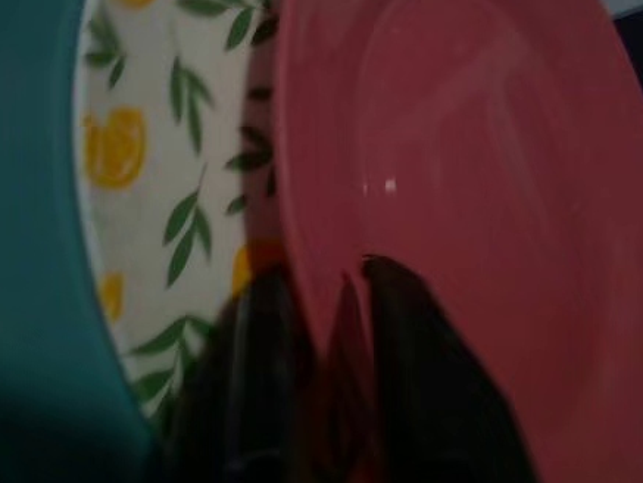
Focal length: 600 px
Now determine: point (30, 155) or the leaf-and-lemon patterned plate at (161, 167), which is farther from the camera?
The leaf-and-lemon patterned plate at (161, 167), I'd say.
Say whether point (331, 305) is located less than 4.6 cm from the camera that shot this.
no
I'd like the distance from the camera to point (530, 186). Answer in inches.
Somewhere near 7.5 in.
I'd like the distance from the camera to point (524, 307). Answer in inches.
It's roughly 6.9 in from the lens.
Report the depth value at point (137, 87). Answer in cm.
It's roughly 9.5 cm from the lens.
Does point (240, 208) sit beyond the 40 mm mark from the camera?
yes
